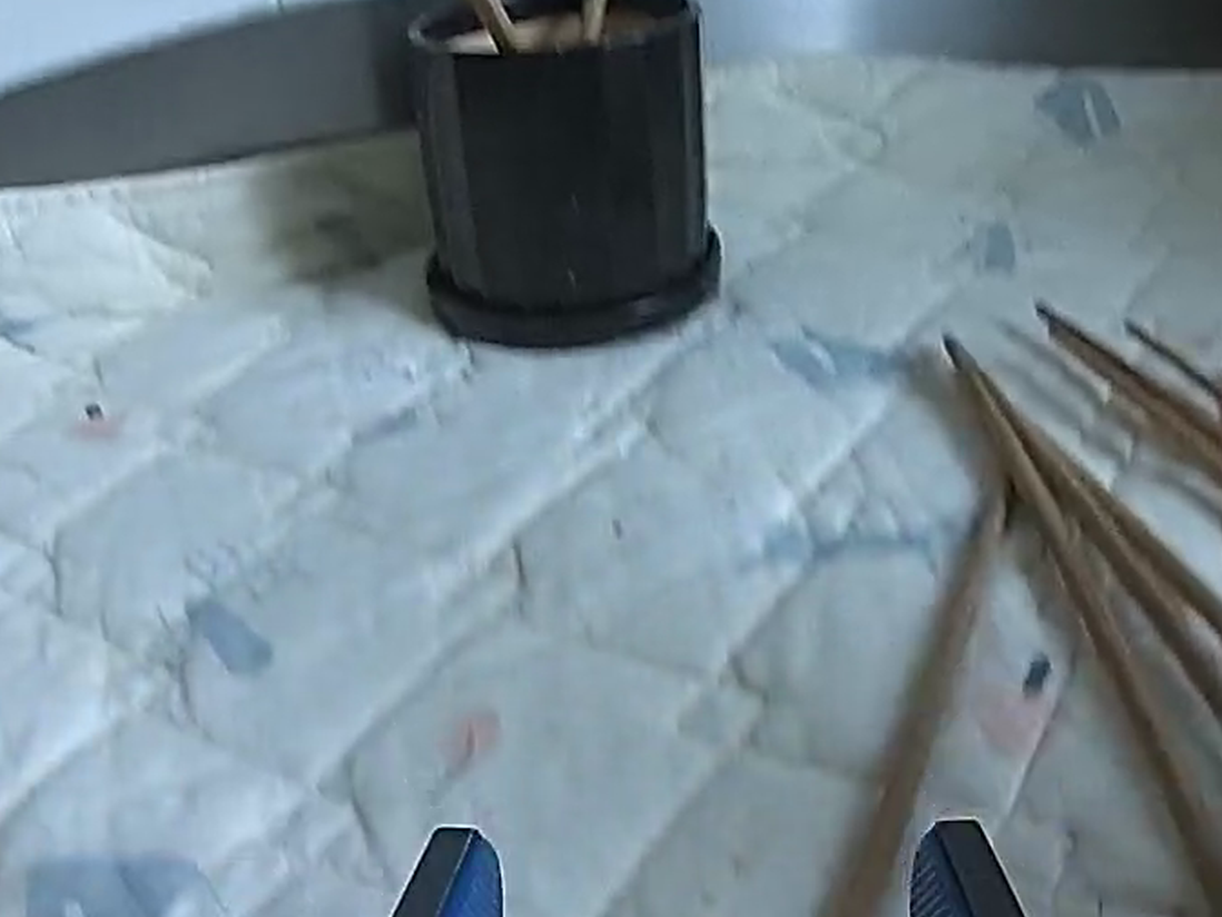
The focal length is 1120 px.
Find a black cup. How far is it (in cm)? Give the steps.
Location: (567, 189)
Opposite edges: (425, 182), (704, 157)
Apparent span = √((704 − 425)² + (182 − 157)²) = 280 px
Actual span ≈ 11.2 cm
Depth = focal length × actual span / apparent span = 1120 × 11.2 / 280 = 44.8 cm
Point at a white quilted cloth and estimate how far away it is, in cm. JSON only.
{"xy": [340, 569], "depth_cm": 34.2}
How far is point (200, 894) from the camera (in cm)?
24.9
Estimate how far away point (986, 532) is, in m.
0.343
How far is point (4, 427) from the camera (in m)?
0.422
